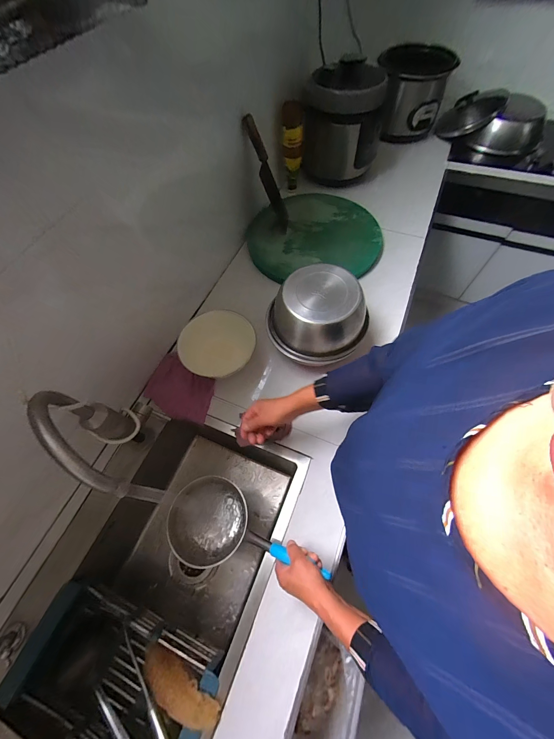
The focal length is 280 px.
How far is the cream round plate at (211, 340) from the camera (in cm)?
70.2
